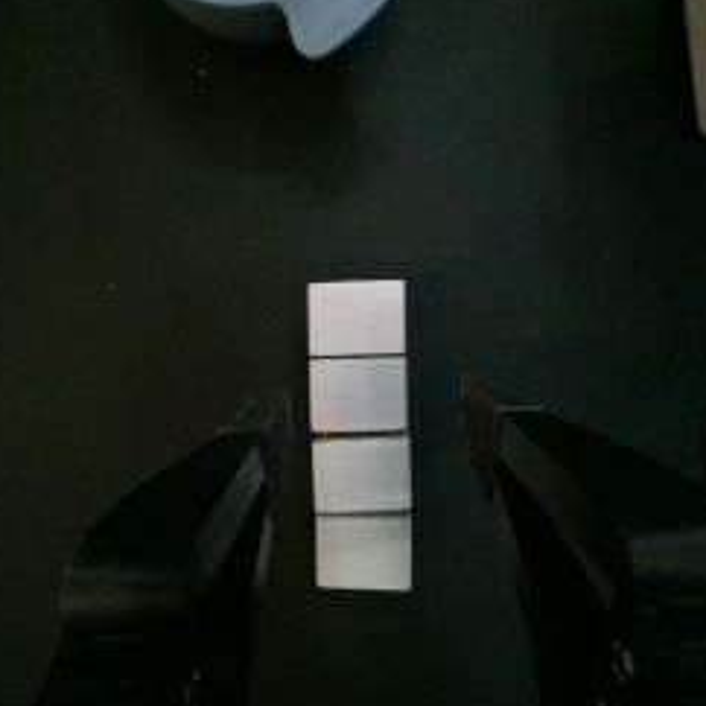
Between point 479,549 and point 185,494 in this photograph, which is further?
point 479,549

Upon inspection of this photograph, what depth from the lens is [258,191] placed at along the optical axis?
0.675 ft

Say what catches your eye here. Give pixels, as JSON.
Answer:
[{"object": "pale bowl", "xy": [275, 7]}]

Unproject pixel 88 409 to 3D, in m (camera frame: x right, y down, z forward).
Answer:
(-0.122, 0.020, 0.209)

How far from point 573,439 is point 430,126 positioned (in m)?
0.136

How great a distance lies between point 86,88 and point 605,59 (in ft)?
0.769

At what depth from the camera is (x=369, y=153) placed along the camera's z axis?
20.3 centimetres

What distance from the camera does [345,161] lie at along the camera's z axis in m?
0.203

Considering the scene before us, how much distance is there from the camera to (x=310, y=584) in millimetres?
203

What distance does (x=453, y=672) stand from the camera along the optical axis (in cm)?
19.8

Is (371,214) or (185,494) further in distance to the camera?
(371,214)

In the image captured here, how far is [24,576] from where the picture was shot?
211mm

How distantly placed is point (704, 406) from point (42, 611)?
0.994 ft

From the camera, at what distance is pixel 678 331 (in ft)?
0.636

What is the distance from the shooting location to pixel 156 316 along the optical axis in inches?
8.18

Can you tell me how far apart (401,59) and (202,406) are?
0.146 metres

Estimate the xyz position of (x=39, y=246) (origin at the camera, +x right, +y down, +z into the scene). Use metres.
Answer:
(-0.147, -0.037, 0.212)
